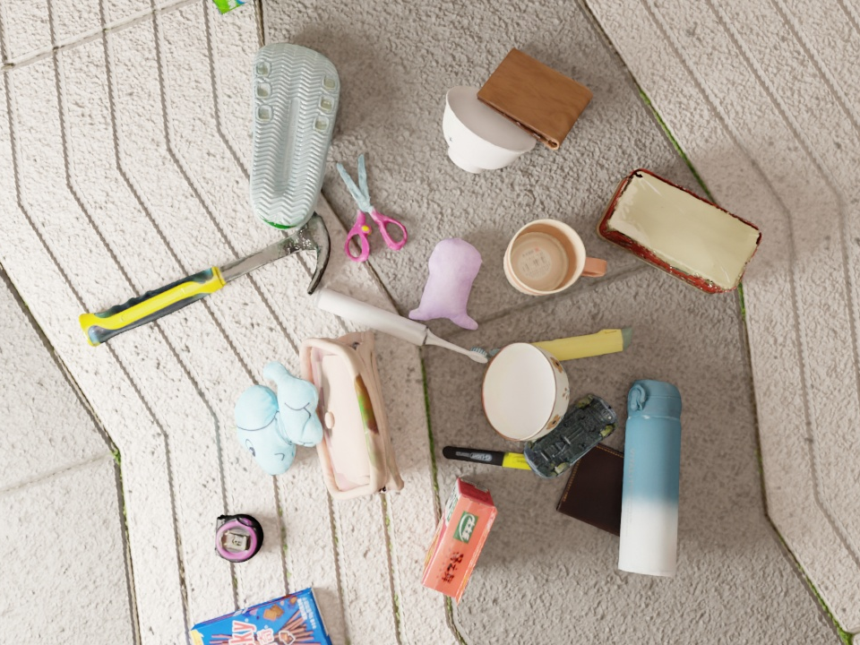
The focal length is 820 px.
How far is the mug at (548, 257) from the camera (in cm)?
94.7
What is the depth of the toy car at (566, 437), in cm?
97.7
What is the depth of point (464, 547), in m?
0.92
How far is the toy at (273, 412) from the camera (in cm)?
96.1
